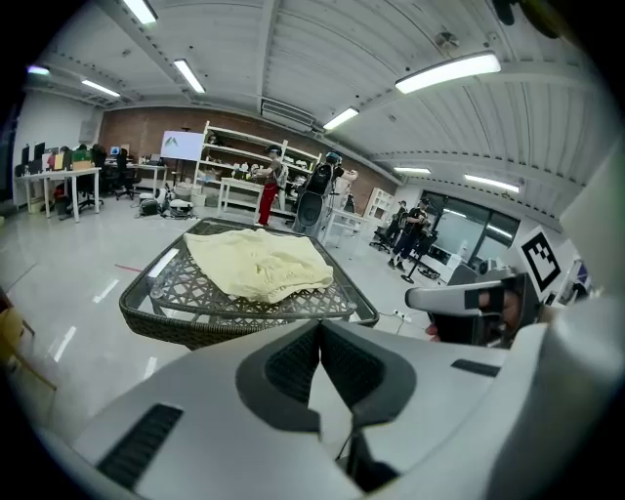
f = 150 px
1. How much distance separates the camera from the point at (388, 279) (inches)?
92.2 inches.
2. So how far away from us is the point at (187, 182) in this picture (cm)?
304.1 centimetres.
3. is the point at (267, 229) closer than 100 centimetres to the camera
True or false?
True.
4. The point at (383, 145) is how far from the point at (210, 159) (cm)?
455.6 centimetres.
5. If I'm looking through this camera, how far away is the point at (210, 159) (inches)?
111.2 inches.
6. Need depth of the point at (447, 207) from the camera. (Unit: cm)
399.2 centimetres.
